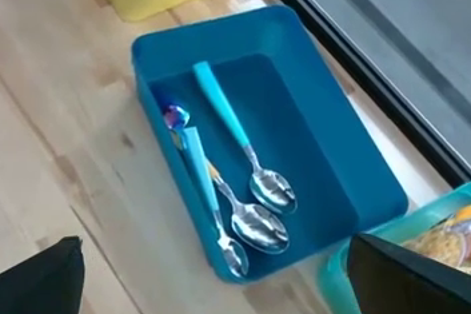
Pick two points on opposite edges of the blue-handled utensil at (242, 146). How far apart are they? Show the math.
Actual span ≈ 18.1 cm
Edges: (195, 75), (287, 213)
Apparent span = √((287 − 195)² + (213 − 75)²) = 166 px
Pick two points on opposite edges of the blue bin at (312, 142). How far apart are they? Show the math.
Actual span ≈ 25.9 cm
Edges: (212, 20), (317, 251)
Apparent span = √((317 − 212)² + (251 − 20)²) = 254 px
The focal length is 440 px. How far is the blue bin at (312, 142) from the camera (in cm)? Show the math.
Distance from the camera = focal length × actual span / apparent span = 440 × 25.9 / 254 = 44.9 cm
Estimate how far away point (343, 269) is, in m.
0.370
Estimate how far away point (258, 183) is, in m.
0.434
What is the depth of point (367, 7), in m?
1.800
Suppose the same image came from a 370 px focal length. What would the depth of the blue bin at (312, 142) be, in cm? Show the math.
Distance from the camera = focal length × actual span / apparent span = 370 × 25.9 / 254 = 37.7 cm
